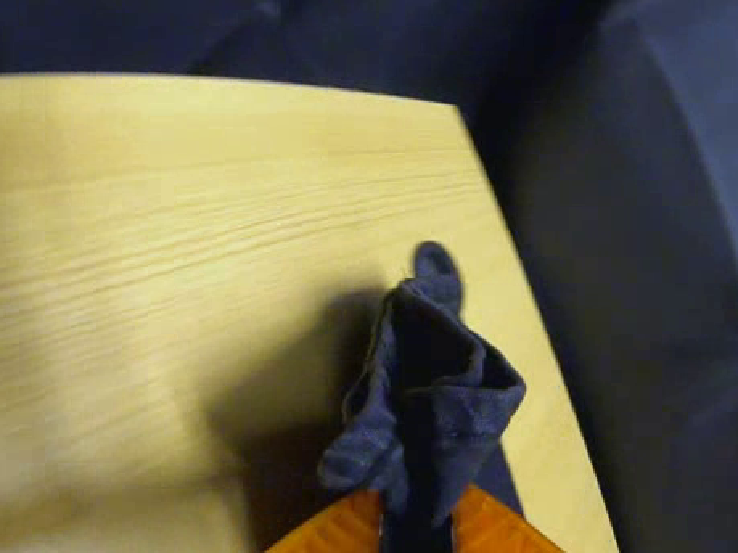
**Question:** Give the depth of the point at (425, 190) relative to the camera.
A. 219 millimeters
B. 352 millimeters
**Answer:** B

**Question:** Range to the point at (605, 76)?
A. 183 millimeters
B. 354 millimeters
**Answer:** B

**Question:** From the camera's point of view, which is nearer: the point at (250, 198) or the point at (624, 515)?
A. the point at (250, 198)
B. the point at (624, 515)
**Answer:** A

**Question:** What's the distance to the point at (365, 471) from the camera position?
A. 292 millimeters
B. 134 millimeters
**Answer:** B

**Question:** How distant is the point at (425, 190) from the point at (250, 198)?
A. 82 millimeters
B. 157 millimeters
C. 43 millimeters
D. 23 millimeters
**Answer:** B

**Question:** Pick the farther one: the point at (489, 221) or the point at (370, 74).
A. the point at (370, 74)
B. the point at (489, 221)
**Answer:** A

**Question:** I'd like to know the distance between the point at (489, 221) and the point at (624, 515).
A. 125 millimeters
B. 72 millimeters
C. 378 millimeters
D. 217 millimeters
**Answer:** C

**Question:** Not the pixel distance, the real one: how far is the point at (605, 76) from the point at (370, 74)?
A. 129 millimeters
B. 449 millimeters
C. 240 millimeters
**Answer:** C

